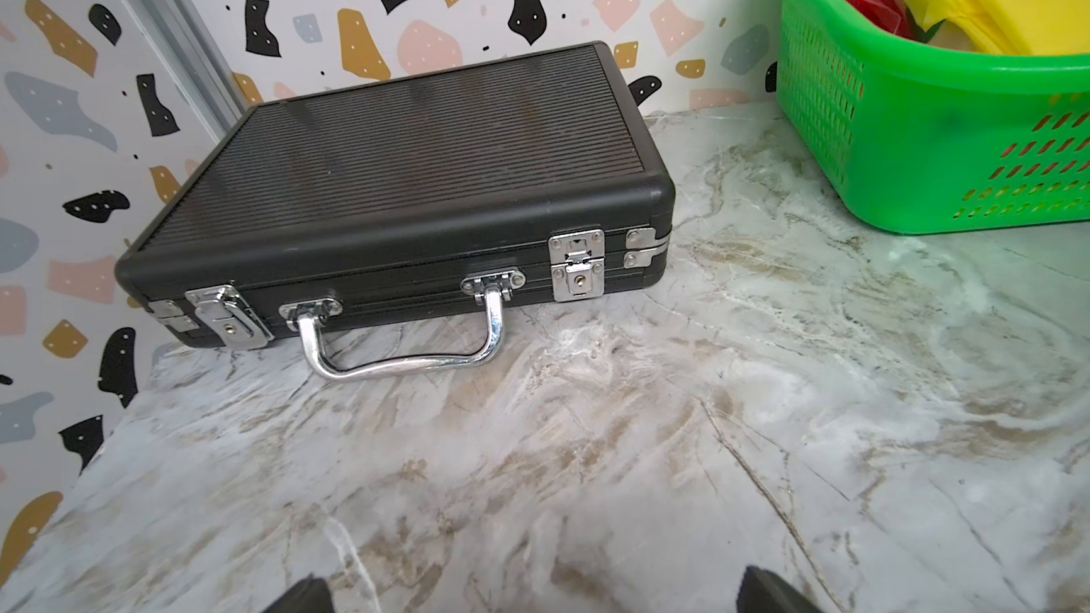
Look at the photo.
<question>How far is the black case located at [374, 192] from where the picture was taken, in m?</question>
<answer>Approx. 0.233 meters.</answer>
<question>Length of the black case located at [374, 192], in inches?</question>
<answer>Approx. 11.1 inches.</answer>
